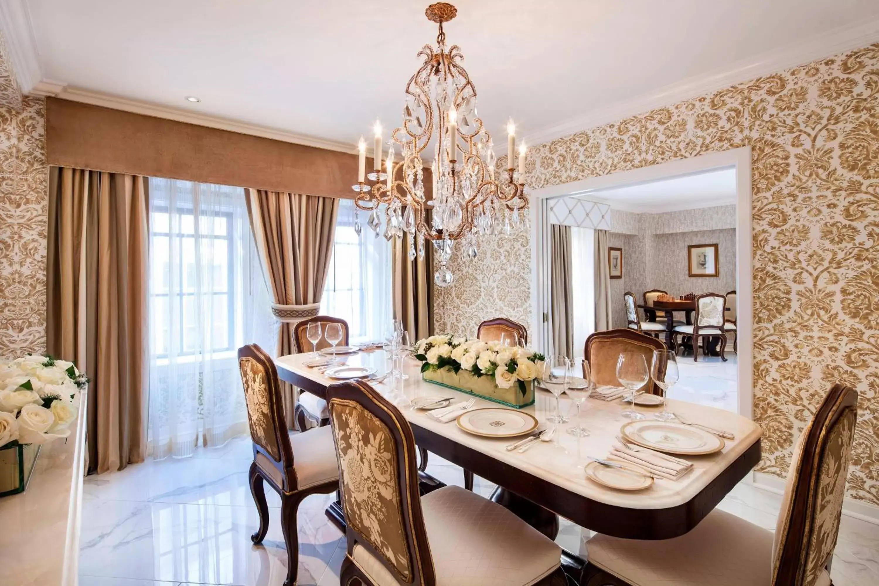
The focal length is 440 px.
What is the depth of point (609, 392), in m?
1.965
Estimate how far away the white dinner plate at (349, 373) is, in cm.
227.1
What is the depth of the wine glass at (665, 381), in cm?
163.9
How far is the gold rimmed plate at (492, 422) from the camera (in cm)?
157.3
